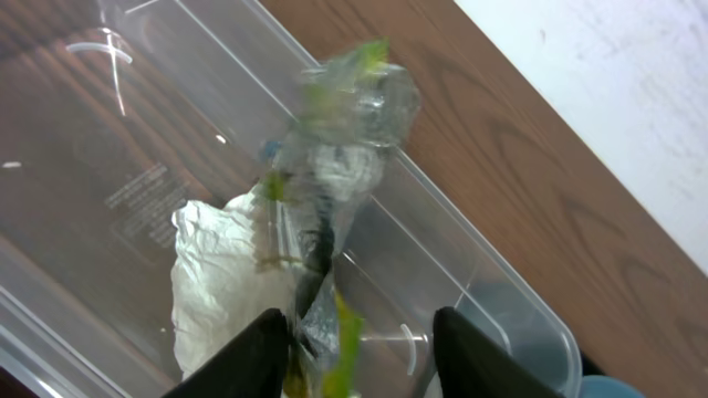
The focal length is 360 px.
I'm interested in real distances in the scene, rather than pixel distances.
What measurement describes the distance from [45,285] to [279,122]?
133mm

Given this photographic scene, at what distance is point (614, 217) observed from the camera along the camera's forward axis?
0.399 metres

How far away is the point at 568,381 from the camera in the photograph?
6.30 inches

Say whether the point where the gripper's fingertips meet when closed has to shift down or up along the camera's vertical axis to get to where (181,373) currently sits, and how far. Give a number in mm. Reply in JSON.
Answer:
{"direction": "down", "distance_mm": 52}

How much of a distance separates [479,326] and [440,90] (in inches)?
8.68

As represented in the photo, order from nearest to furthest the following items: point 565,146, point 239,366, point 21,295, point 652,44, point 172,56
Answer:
1. point 239,366
2. point 21,295
3. point 172,56
4. point 652,44
5. point 565,146

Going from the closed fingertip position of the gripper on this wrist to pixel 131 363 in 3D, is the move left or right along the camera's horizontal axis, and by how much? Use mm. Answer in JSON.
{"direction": "left", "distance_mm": 106}

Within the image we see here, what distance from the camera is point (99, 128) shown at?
0.193m

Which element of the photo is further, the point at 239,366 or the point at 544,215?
the point at 544,215

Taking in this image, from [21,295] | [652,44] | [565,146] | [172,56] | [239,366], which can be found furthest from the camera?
[565,146]

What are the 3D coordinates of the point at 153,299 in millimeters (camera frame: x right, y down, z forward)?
(-103, 50, 180)

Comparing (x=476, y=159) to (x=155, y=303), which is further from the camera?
(x=476, y=159)

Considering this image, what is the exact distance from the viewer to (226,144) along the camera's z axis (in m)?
0.222

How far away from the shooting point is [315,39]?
0.285m

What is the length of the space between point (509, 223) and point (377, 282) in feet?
0.492

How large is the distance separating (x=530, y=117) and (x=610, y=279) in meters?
0.184

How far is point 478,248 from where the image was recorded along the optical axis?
0.165 m

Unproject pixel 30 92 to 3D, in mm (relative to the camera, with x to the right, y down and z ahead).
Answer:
(-169, -56, 184)

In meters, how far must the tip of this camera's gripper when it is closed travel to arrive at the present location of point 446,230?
0.087

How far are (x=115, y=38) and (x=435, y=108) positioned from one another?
24.1 centimetres

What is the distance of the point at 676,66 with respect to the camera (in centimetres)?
32.2

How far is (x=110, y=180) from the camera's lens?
7.39 inches

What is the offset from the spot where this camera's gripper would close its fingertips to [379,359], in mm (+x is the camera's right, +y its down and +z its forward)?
(16, 66, 128)

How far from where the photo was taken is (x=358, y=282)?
23.4cm

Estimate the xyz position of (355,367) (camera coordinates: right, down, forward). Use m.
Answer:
(-0.001, 0.101, 0.215)

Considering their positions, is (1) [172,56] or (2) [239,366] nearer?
(2) [239,366]
